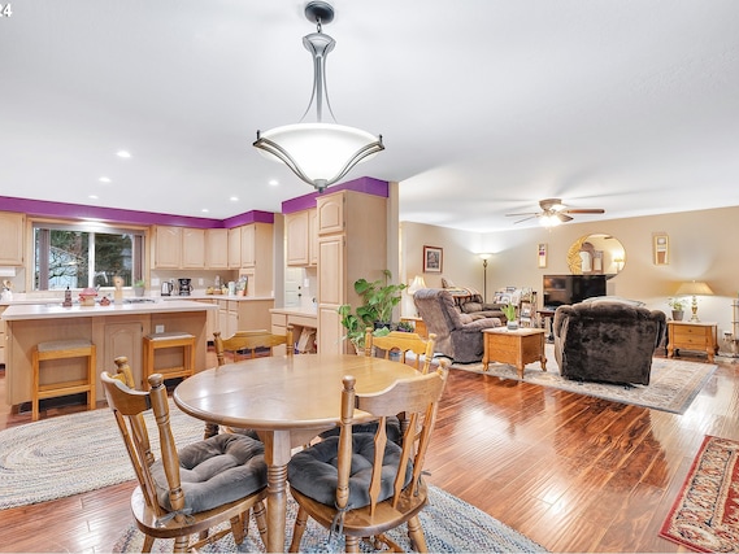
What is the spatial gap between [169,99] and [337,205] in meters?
1.98

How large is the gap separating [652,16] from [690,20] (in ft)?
0.64

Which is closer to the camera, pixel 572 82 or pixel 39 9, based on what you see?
pixel 39 9

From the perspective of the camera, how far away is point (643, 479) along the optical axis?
225cm

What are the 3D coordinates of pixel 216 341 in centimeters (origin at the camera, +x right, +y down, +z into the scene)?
(-89, 38, 221)

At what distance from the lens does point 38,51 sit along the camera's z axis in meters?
1.95

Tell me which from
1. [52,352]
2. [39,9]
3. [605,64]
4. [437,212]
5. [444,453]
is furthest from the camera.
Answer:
[437,212]

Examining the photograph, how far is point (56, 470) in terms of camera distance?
2317 millimetres

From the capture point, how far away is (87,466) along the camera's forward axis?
2.37m

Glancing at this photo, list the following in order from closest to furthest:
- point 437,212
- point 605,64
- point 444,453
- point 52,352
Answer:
point 605,64 → point 444,453 → point 52,352 → point 437,212

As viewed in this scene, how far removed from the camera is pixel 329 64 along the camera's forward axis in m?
2.08

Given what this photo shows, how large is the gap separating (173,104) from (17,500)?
2467mm

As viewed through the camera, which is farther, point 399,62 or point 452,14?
point 399,62

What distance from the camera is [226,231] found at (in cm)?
715

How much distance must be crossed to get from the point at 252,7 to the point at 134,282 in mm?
6314

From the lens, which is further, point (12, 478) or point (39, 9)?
point (12, 478)

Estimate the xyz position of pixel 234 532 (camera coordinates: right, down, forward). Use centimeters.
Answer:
(-58, 110, 163)

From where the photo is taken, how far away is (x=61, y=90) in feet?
7.72

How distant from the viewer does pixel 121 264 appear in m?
6.63

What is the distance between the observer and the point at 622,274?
7.02 metres

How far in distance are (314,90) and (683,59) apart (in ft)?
6.58

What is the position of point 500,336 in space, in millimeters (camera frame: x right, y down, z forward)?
(1589, 724, 4608)

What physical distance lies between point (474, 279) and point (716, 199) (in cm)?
449
